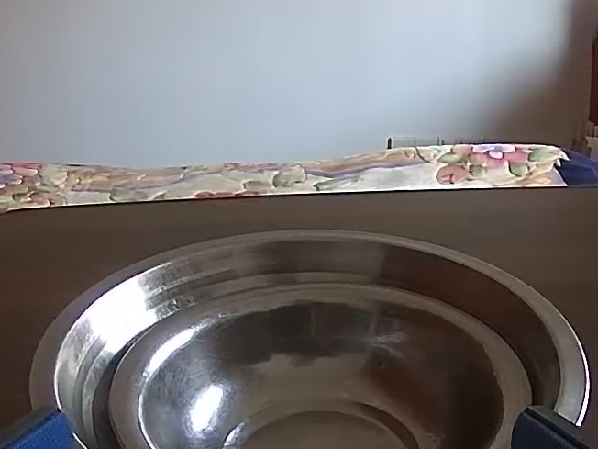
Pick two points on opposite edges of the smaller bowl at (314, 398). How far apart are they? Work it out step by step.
Actual size ≈ 13.5 cm
Edge pixels: (109, 402), (531, 395)
Size in the image = √((531 − 109)² + (402 − 395)²) = 422 px
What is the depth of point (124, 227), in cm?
51.1
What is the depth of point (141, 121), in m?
2.143
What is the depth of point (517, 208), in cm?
53.7
